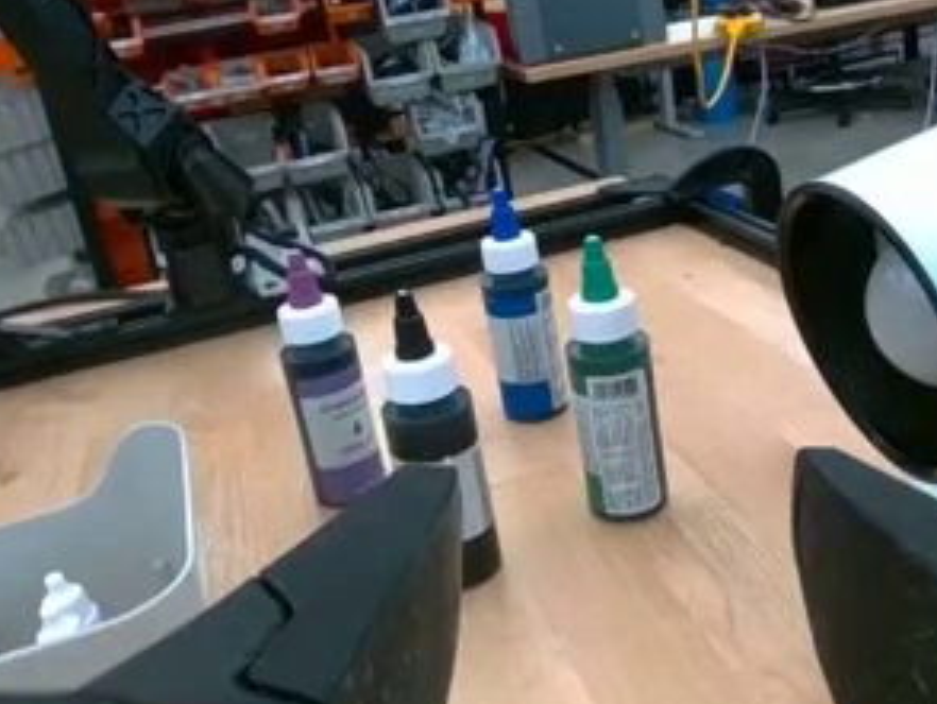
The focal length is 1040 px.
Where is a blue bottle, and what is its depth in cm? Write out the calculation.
Position in the image: (514, 275)
Opposite edges: (500, 191), (538, 418)
Size in the image = √((538 - 500)² + (418 - 191)²) = 230 px
Real size ≈ 11.8 cm
Distance from the camera = focal length · real size / size in the image = 1040 · 11.8 / 230 = 53.4 cm
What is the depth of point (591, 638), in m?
0.368
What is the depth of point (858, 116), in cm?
363.8
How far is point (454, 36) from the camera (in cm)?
236.6
